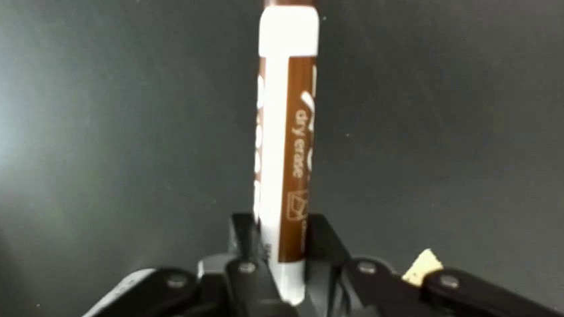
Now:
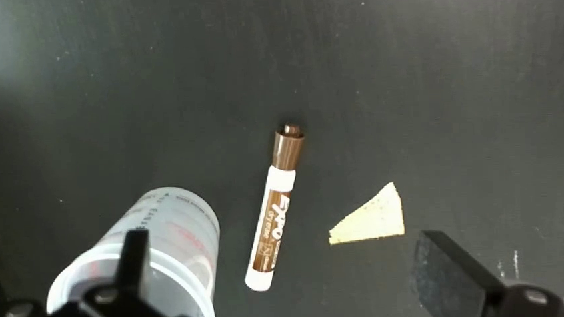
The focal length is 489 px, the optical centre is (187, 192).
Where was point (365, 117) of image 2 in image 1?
[365, 167]
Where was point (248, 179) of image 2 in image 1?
hidden
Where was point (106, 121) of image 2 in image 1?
[62, 212]
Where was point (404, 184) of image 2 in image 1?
[445, 249]
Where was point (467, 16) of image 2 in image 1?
[478, 5]
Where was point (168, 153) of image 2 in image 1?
[135, 240]
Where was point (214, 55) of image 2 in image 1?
[158, 118]
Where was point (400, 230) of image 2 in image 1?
hidden
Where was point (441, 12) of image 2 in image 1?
[437, 8]
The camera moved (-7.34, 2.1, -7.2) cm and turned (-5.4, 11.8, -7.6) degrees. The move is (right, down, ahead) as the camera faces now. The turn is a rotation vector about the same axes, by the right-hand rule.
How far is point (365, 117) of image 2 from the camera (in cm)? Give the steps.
In image 1: (365, 167)
Lens distortion: small
Corrected for the turn = (365, 167) rotated by (5.4, -11.8, 7.6) degrees = (263, 139)
Parallax in x = 263 - 365 = -102 px
Pixels from centre = 263 - 187 = 76 px
Depth = (focal length * move right - pixels from centre * move ahead) / parallax = (489 * (-7.34) - 76 * (-7.2)) / (-102) = (-3589.26 - (-547.2)) / (-102) = -3042.06 / (-102) = 29.8 cm
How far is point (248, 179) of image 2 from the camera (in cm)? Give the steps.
In image 1: hidden, so can't triangulate
Depth by eye ≈ 33.5 cm
